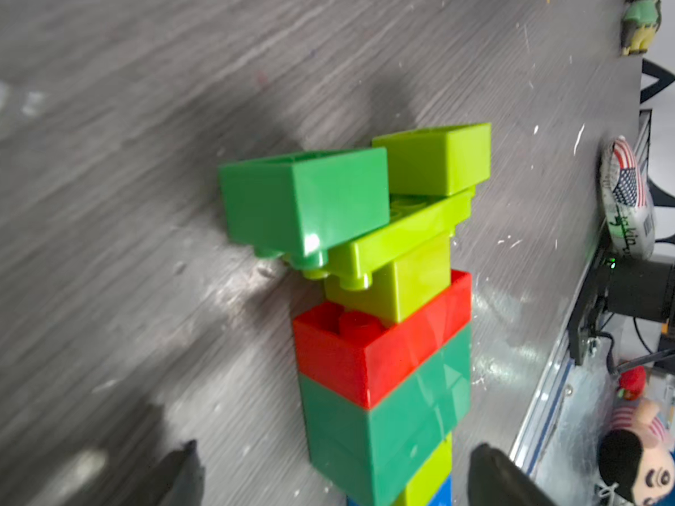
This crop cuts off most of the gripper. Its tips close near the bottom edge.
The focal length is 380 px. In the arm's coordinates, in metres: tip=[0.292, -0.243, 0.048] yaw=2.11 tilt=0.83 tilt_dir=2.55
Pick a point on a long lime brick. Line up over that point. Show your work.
Long lime brick: at (440, 159)
Spot straight below the gripper: (256, 421)
Gap right in the picture ≈ 0.046 m
Gap up in the picture ≈ 0.074 m
Picture right, in the arm's axes = (cos(yaw), sin(yaw)) = (cos(2.11), sin(2.11)) = (-0.513, 0.858)
Picture up, in the arm's axes = (-sin(yaw), cos(yaw)) = (-0.858, -0.513)
Move = gap right · picture right + gap up · picture up = 0.046 · (-0.513, 0.858) + 0.074 · (-0.858, -0.513) = (-0.087, 0.002) m
New position = tip + move = (0.292, -0.243) + (-0.087, 0.002) = (0.205, -0.241) m
Distance to move = √((-0.087)² + 0.002²) = 0.087 m
Lined up to begin with (within 0.02 m)? 0.087 ≥ 0.02, so no
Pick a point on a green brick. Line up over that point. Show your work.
Green brick: at (372, 449)
Spot straight below the gripper: (256, 421)
Gap right in the picture ≈ 0.020 m
Gap up in the picture ≈ -0.005 m
Picture right, in the arm's axes = (cos(yaw), sin(yaw)) = (cos(2.11), sin(2.11)) = (-0.513, 0.858)
Picture up, in the arm's axes = (-sin(yaw), cos(yaw)) = (-0.858, -0.513)
Move = gap right · picture right + gap up · picture up = 0.020 · (-0.513, 0.858) + (-0.005) · (-0.858, -0.513) = (-0.006, 0.020) m
New position = tip + move = (0.292, -0.243) + (-0.006, 0.020) = (0.286, -0.223) m
Distance to move = √((-0.006)² + 0.020²) = 0.021 m
Lined up to begin with (within 0.02 m)? 0.021 ≥ 0.02, so no
